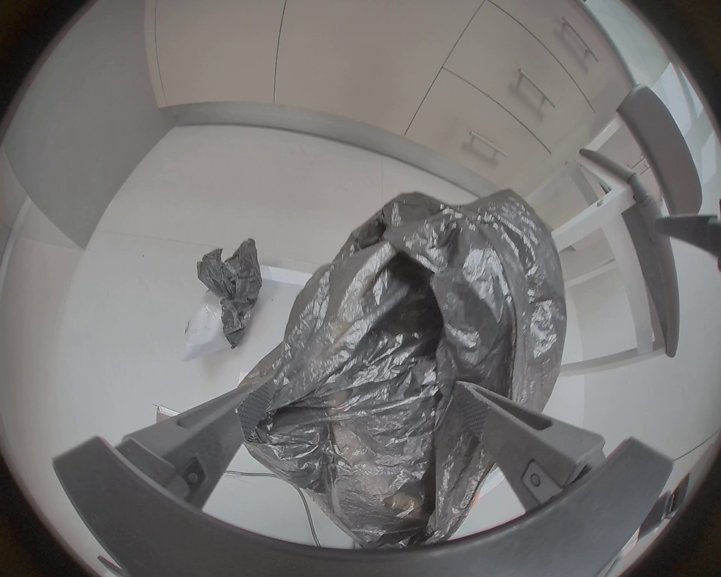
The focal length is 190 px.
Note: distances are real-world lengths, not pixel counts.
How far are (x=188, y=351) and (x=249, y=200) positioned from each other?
13.44 inches

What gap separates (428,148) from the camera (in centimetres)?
49.9

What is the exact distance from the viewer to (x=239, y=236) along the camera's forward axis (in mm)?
352

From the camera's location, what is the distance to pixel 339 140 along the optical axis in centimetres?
54.6

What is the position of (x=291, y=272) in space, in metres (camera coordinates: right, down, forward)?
(-0.133, -0.032, 0.363)

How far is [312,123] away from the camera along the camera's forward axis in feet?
1.590

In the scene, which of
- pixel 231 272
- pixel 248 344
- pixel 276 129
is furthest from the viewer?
pixel 276 129

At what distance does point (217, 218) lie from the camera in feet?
1.144

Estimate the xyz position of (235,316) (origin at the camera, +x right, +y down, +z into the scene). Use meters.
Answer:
(-0.185, 0.041, 0.256)

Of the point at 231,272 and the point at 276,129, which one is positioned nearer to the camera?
the point at 231,272

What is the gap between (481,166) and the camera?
20.16 inches

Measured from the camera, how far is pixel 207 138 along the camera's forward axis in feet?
1.329

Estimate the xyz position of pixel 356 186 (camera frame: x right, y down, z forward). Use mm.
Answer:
(-10, -279, 491)

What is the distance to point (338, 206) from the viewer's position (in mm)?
450

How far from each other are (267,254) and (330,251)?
5.02 inches

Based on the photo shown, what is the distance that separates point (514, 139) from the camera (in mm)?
390

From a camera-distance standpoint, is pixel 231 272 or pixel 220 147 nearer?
pixel 231 272

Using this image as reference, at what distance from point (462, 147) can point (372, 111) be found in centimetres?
28.5

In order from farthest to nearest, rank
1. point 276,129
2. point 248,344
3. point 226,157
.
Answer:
point 276,129 → point 226,157 → point 248,344

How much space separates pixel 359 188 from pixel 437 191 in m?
0.298

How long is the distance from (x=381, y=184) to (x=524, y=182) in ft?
1.774

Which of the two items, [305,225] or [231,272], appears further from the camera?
[305,225]

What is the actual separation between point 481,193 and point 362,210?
575 mm
